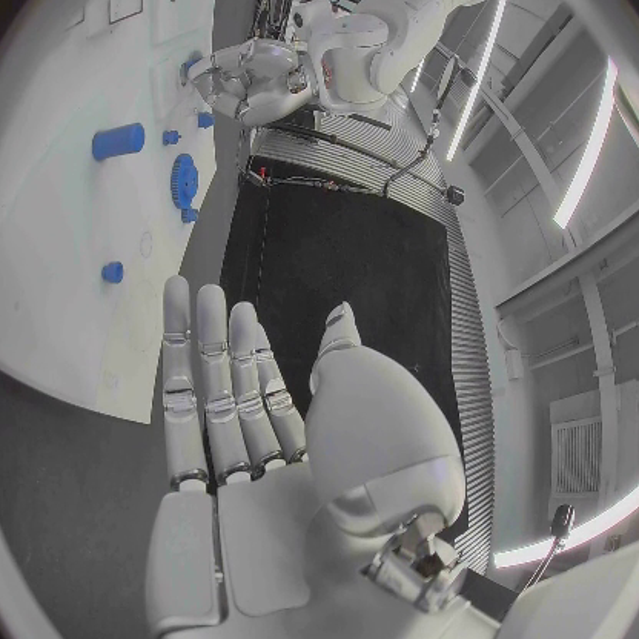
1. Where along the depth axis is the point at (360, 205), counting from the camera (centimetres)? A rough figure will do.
Roughly 110 cm.
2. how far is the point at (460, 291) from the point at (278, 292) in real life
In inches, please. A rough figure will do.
It comes to 54 in.
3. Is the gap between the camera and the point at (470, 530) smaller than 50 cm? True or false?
False.
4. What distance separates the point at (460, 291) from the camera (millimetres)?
The depth is 1394 mm.
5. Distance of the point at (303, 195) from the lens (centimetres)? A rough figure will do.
Roughly 101 cm from the viewpoint.
